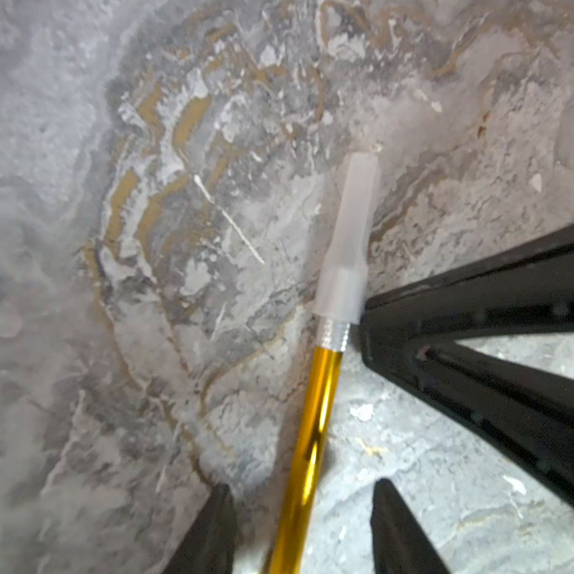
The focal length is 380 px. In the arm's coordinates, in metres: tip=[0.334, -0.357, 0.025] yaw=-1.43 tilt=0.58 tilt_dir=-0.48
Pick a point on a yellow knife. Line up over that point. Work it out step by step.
Yellow knife: at (304, 451)
Spot straight below the gripper: (298, 488)
Error right in the picture: about 0.002 m
Error up in the picture: about 0.009 m
Picture right, in the arm's axes = (cos(yaw), sin(yaw)) = (cos(-1.43), sin(-1.43)) = (0.140, -0.990)
Picture up, in the arm's axes = (-sin(yaw), cos(yaw)) = (0.990, 0.140)
Move = error right * picture right + error up * picture up = 0.002 * (0.140, -0.990) + 0.009 * (0.990, 0.140) = (0.009, -0.001) m
New position = tip + move = (0.334, -0.357) + (0.009, -0.001) = (0.343, -0.358) m
Distance to move = sqrt(0.009^2 + (-0.001)^2) = 0.009 m
Lined up already (within 0.02 m)? 0.009 < 0.02, so yes
